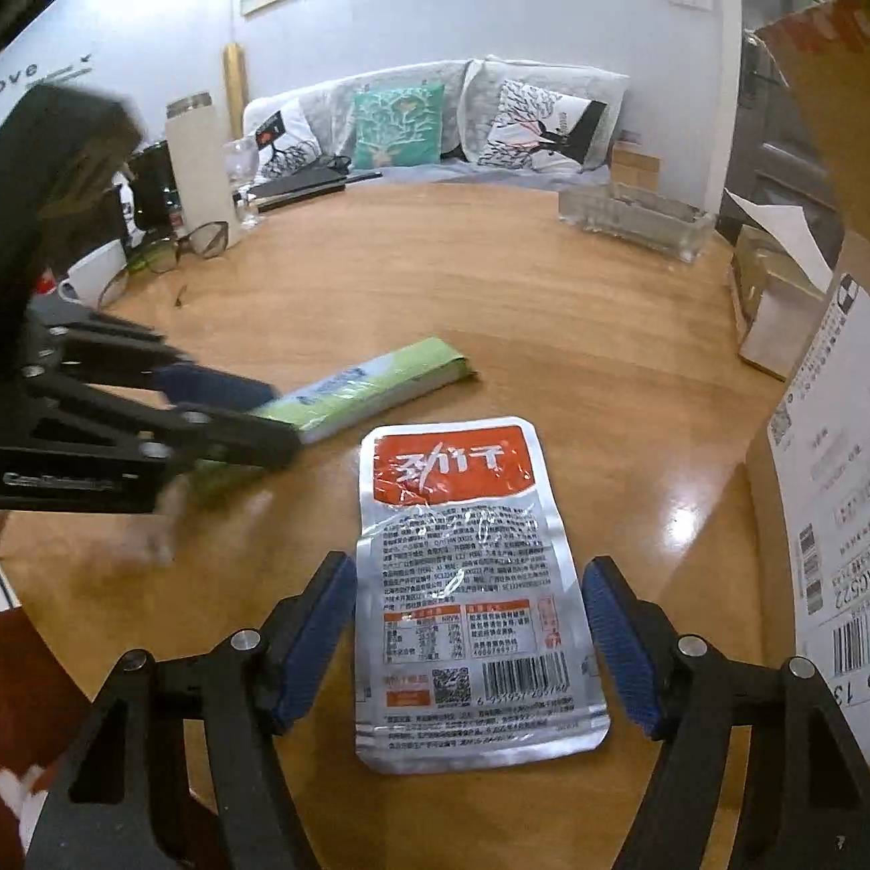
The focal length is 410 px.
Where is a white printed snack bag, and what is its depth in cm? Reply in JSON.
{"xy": [474, 656], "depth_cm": 10.2}
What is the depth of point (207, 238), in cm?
36.5
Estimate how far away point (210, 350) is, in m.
0.229
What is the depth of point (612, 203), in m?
0.331
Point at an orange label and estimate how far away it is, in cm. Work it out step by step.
Position in the image: (474, 463)
Opposite edges: (373, 472), (529, 460)
Size in the image = sqrt((529 - 373)**2 + (472 - 460)**2) = 156 px
Real size ~ 5.8 cm
Distance from the camera = focal length * real size / size in the image = 410 * 5.8 / 156 = 15.2 cm
